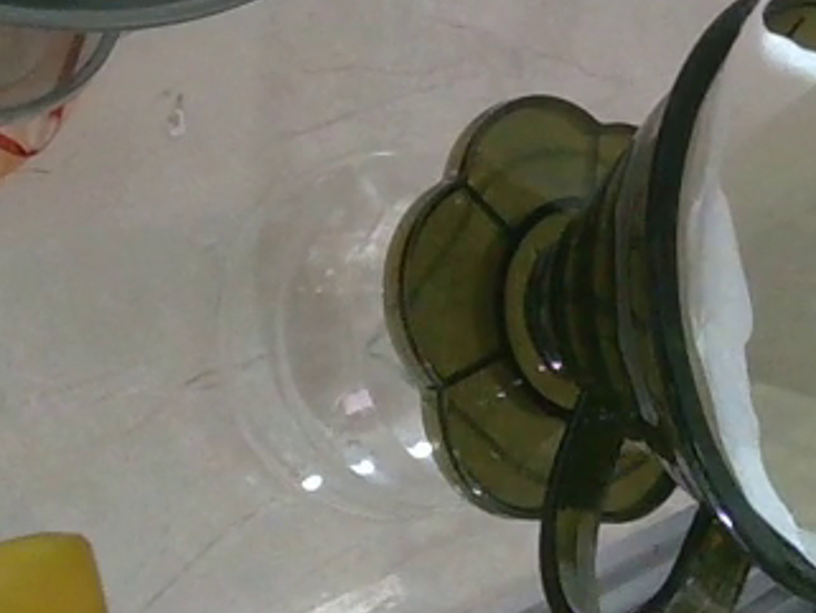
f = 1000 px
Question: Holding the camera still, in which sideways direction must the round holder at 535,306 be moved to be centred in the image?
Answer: left

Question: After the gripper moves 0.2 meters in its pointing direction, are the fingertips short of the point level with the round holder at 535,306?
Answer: no

